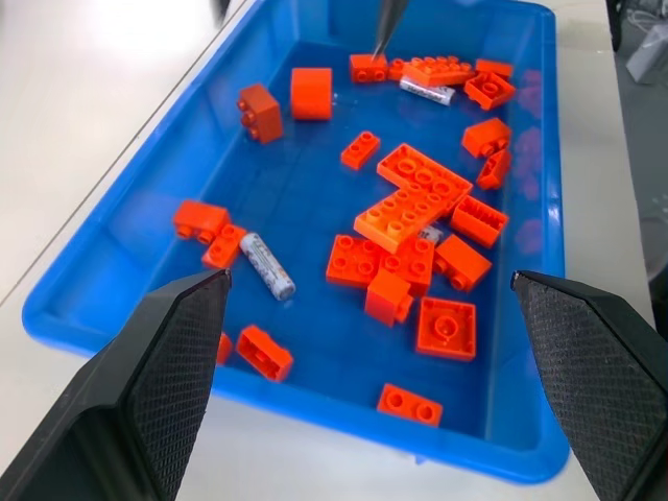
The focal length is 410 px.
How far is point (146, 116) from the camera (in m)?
0.332
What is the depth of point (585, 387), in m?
0.073
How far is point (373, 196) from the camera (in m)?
0.282
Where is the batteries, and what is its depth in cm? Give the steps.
Position in the image: (266, 264)
Opposite edges: (245, 236), (290, 297)
Span in the image = √((290 − 245)² + (297 − 236)²) = 76 px
Actual span ≈ 4.7 cm
Distance = focal length × actual span ÷ span in the image = 410 × 4.7 ÷ 76 = 25.4 cm
